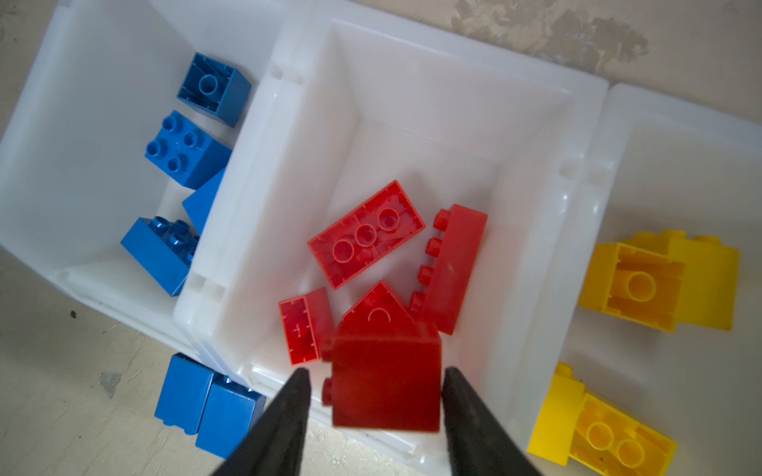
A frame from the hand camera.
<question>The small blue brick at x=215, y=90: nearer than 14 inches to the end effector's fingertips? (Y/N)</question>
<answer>Y</answer>
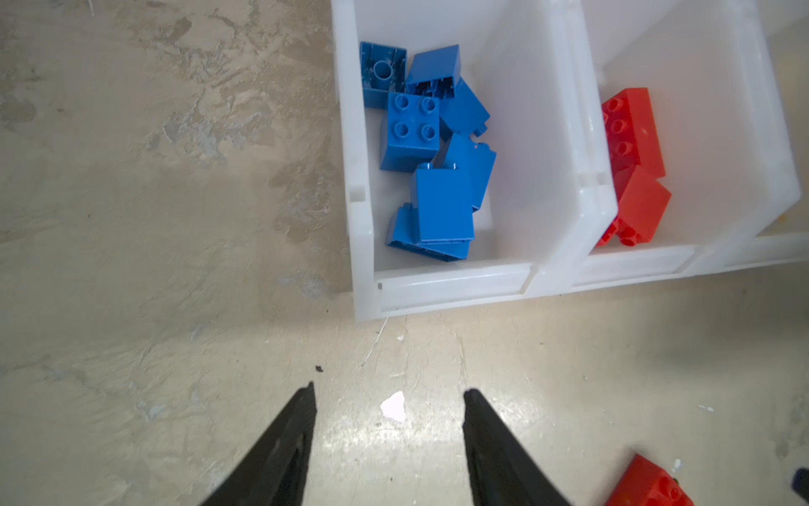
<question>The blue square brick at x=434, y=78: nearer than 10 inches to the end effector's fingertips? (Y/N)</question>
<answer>Y</answer>
